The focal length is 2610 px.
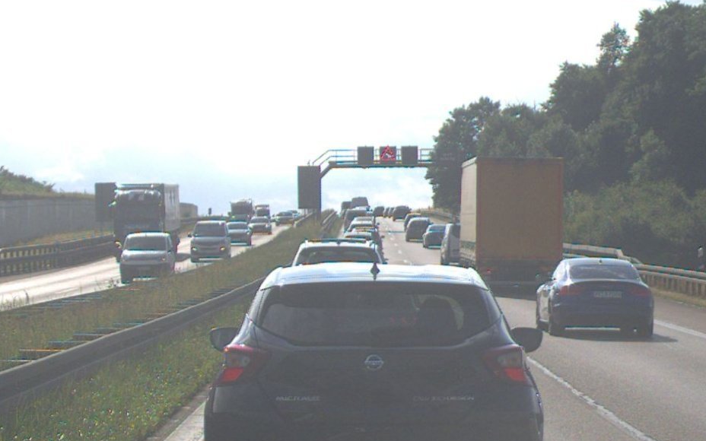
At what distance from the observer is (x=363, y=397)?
42.1 feet

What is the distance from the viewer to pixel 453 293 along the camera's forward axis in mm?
13018

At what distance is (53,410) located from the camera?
18784 mm

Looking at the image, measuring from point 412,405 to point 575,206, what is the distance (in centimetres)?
6351

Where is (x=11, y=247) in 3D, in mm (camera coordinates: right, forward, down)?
(-9745, 74787, 775)

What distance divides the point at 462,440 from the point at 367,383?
559 millimetres

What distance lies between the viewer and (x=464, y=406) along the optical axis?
41.9 feet

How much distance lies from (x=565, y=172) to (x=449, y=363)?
63583 millimetres

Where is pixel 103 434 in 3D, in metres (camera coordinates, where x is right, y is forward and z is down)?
(-1.71, 17.94, 1.46)

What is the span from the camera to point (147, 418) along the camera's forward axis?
20.1 metres

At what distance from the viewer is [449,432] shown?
1270 centimetres

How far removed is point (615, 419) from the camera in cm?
2368

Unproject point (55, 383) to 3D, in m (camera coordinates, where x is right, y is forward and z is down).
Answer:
(-2.17, 19.13, 1.19)

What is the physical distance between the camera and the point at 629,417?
2413 cm

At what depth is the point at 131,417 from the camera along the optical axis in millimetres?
19120
